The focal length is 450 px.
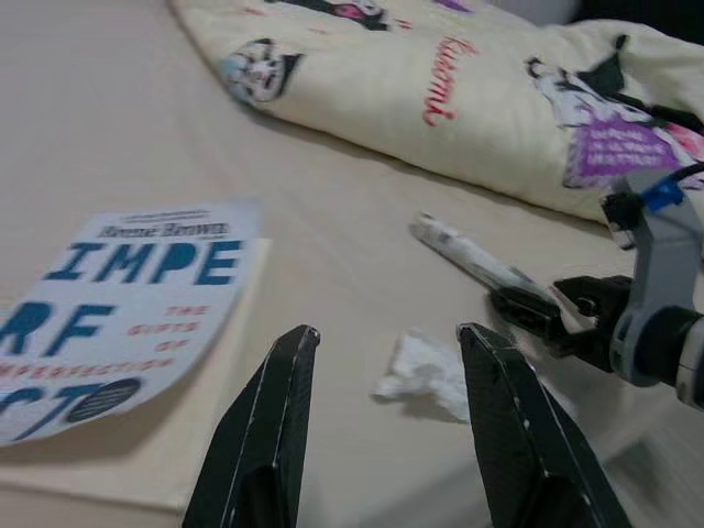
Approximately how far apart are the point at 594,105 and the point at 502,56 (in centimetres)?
12.3

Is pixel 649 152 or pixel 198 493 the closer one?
pixel 198 493

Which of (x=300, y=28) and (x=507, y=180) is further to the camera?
(x=300, y=28)

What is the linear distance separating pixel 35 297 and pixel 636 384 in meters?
0.39

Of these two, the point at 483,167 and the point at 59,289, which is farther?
the point at 483,167

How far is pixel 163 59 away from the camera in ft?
1.97

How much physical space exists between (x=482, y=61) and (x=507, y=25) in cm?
41.1

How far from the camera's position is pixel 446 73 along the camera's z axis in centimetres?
48.2

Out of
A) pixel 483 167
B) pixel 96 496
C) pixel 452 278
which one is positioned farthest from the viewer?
pixel 483 167

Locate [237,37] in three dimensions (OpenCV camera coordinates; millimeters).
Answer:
(-150, -290, 576)

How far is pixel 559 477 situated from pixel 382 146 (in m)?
0.46

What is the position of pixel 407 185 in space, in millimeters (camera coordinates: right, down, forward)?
(59, -83, 483)

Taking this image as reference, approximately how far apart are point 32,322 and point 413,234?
29.9 centimetres

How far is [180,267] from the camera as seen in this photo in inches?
12.03

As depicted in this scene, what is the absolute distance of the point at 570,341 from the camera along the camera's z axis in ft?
1.07

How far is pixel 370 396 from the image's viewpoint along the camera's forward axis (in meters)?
0.29

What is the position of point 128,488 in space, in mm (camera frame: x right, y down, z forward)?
(-112, 113, 222)

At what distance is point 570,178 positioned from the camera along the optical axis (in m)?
0.46

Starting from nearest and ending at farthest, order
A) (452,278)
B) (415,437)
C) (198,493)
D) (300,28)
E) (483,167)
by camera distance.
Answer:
(198,493)
(415,437)
(452,278)
(483,167)
(300,28)

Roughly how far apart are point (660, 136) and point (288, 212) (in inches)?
15.56

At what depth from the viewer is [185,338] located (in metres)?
0.26

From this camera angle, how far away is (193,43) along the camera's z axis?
660mm

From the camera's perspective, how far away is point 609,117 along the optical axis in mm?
472
